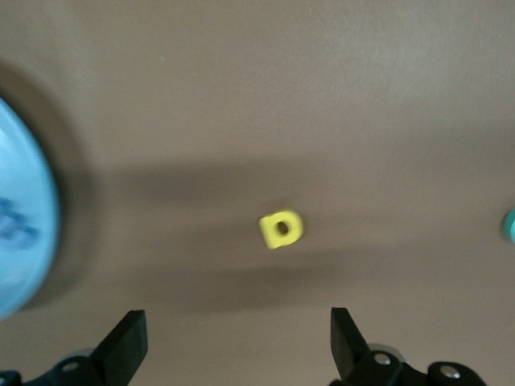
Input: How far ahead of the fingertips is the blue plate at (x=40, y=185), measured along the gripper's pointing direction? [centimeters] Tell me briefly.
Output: Roughly 5.7 cm ahead of the tips.
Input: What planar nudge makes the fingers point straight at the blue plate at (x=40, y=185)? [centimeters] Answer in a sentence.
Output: Correction is 14.3 cm to the left and 6.5 cm up.
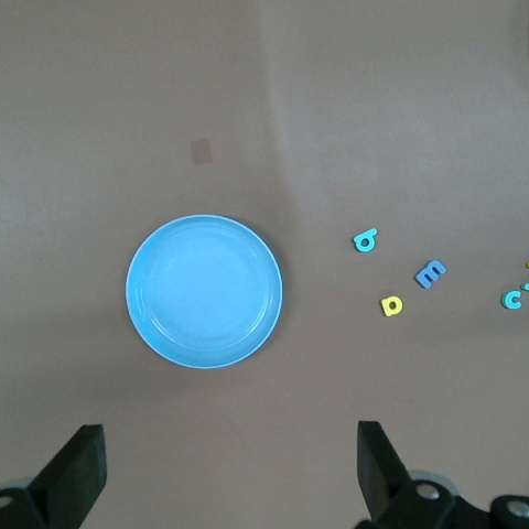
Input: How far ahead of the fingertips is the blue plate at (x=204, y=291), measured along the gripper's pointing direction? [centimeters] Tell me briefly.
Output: Roughly 39.8 cm ahead of the tips.
